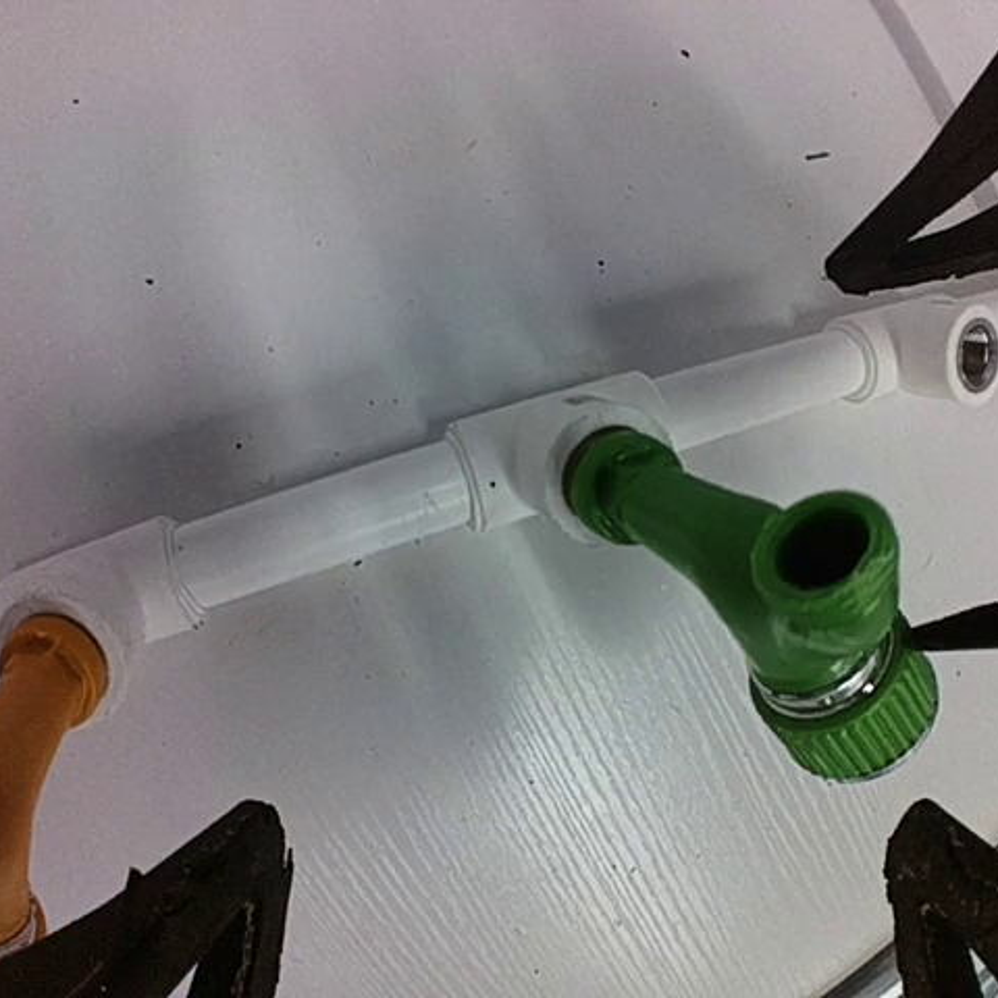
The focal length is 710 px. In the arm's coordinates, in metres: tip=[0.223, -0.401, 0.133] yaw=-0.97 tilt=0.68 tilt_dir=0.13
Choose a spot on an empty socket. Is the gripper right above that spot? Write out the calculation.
Empty socket: at (974, 350)
Spot straight below the gripper: (457, 707)
Error right in the image ≈ 0.173 m
Error up in the image ≈ 0.120 m
Image right, in the arm's axes = (cos(yaw), sin(yaw)) = (cos(-0.97), sin(-0.97)) = (0.565, -0.825)
Image up, in the arm's axes = (-sin(yaw), cos(yaw)) = (0.825, 0.565)
Move = error right · image right + error up · image up = 0.173 · (0.565, -0.825) + 0.120 · (0.825, 0.565) = (0.197, -0.075) m
Goal = tip + move = (0.223, -0.401) + (0.197, -0.075) = (0.420, -0.476) m
Length of the move = √(0.197² + (-0.075)²) = 0.211 m
Lined up (within 0.02 m)? 0.211 ≥ 0.02, so no
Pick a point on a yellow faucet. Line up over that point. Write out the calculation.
Yellow faucet: at (19, 697)
Spot straight below the gripper: (457, 707)
Error right in the image ≈ -0.108 m
Error up in the image ≈ 0.010 m
Image right, in the arm's axes = (cos(yaw), sin(yaw)) = (cos(-0.97), sin(-0.97)) = (0.565, -0.825)
Image up, in the arm's axes = (-sin(yaw), cos(yaw)) = (0.825, 0.565)
Move = error right · image right + error up · image up = -0.108 · (0.565, -0.825) + 0.010 · (0.825, 0.565) = (-0.053, 0.095) m
Goal = tip + move = (0.223, -0.401) + (-0.053, 0.095) = (0.170, -0.306) m
Length of the move = √((-0.053)² + 0.095²) = 0.109 m
Lined up to begin with (within 0.02 m)? 0.109 ≥ 0.02, so no
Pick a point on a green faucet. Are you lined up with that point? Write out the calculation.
Green faucet: at (768, 572)
Spot straight below the gripper: (457, 707)
Error right in the image ≈ 0.031 m
Error up in the image ≈ 0.040 m
Image right, in the arm's axes = (cos(yaw), sin(yaw)) = (cos(-0.97), sin(-0.97)) = (0.565, -0.825)
Image up, in the arm's axes = (-sin(yaw), cos(yaw)) = (0.825, 0.565)
Move = error right · image right + error up · image up = 0.031 · (0.565, -0.825) + 0.040 · (0.825, 0.565) = (0.051, -0.003) m
Goal = tip + move = (0.223, -0.401) + (0.051, -0.003) = (0.274, -0.404) m
Length of the move = √(0.051² + (-0.003)²) = 0.051 m
Lined up (within 0.02 m)? 0.051 ≥ 0.02, so no
